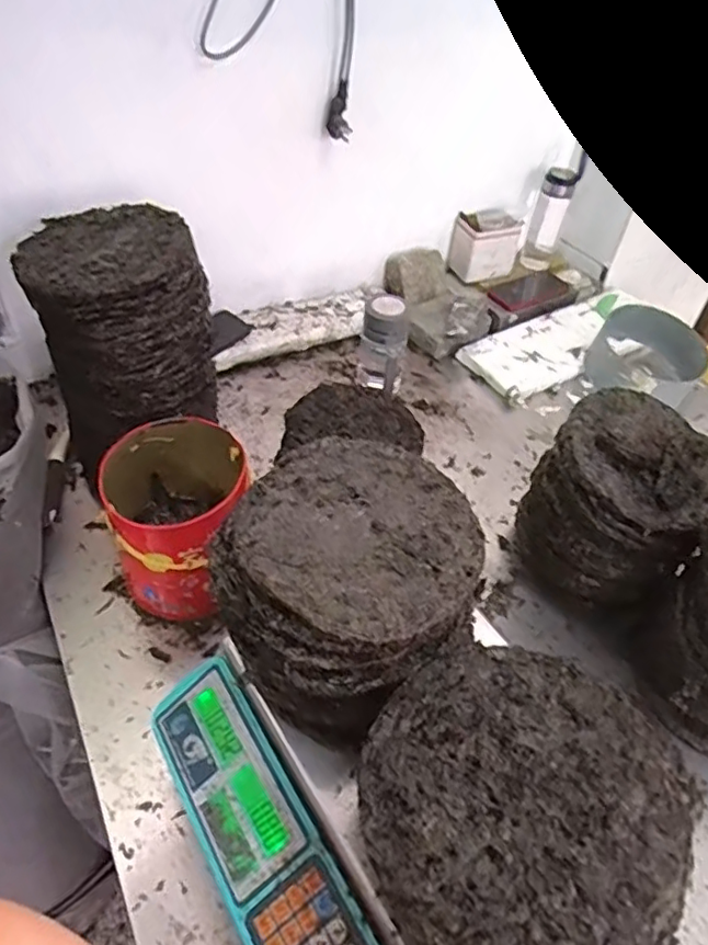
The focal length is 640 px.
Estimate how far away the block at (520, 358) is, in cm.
122.7
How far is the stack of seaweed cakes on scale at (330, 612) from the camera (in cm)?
54.8
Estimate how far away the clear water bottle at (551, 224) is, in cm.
132.7
